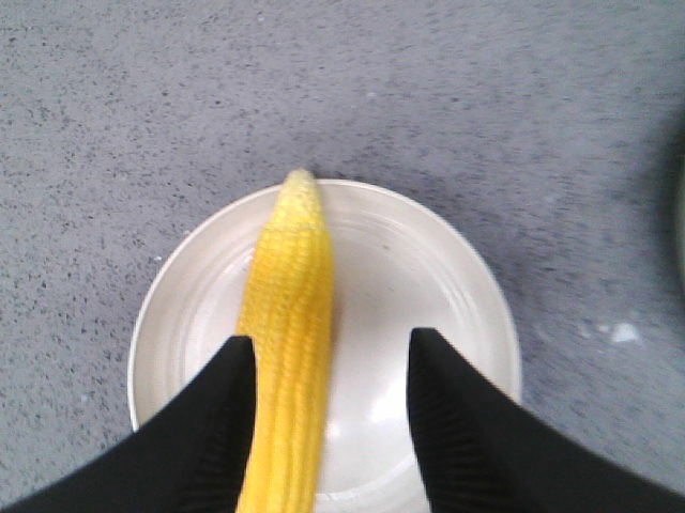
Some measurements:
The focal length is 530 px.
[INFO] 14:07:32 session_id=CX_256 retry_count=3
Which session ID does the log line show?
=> The session ID in the log line is CX_256.
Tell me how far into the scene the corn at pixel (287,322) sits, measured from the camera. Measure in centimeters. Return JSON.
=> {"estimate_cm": 24.0}
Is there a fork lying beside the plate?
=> No, there is no fork beside the plate.
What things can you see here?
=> Yellow corn-like object, white plate, speckled grey surface, black gripper fingers, part of a rounded object
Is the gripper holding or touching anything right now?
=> The gripper's fingers are open and it doesn't appear to be holding anything.
